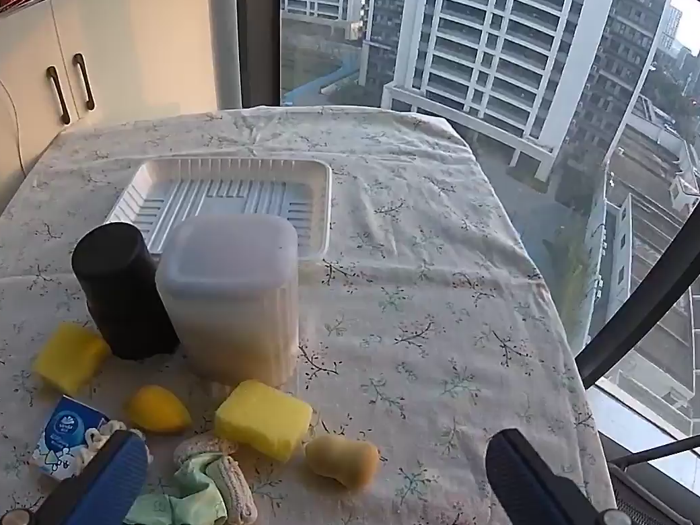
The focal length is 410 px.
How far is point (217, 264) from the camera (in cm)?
29.9
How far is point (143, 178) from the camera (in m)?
0.529
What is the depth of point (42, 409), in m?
0.344
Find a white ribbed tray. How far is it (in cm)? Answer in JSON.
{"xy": [165, 192], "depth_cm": 54.0}
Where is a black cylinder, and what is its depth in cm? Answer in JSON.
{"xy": [113, 265], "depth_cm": 30.9}
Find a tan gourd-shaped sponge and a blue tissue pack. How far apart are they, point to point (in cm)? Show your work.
Tan gourd-shaped sponge: at (353, 463), depth ~ 30.3 cm
Blue tissue pack: at (72, 417), depth ~ 31.7 cm
Difference across the image ~ 24.7 cm
Depth difference = 31.7 - 30.3 = 1.4 cm
Total distance = sqrt(difference across the image**2 + depth difference**2) = sqrt(24.7**2 + 1.4**2) = 24.7 cm
